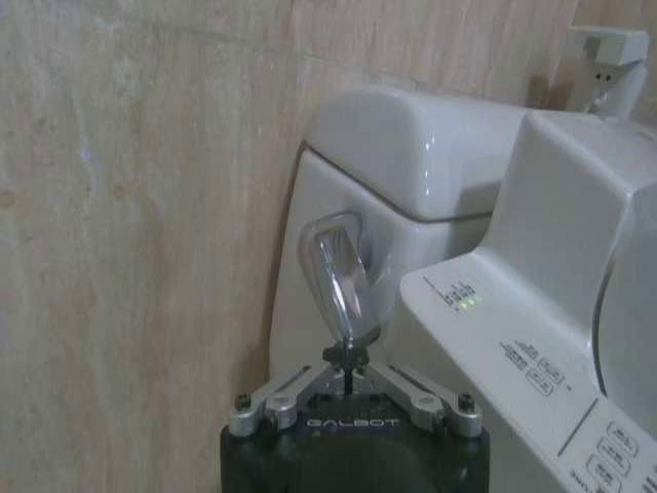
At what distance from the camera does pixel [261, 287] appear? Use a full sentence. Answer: From where the picture was taken, pixel [261, 287] is about 14.7 in away.
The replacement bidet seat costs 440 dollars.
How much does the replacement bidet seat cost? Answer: 440 dollars
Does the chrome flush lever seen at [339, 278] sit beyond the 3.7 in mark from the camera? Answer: Yes
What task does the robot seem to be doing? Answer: It seems to be flushing a toilet by working the handle on the tank.
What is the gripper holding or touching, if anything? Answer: The end of a shiny metal lever.
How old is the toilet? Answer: Can't tell from the photo.
